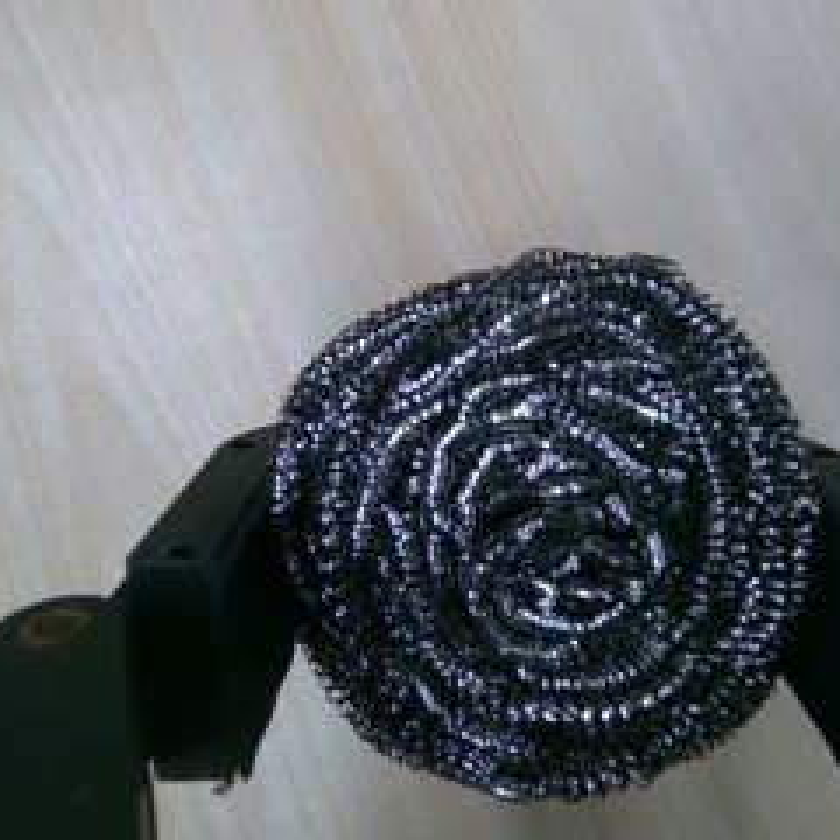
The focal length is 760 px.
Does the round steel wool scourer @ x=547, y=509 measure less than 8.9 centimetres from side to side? yes
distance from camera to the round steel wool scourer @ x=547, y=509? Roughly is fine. Close to 0.06 metres.
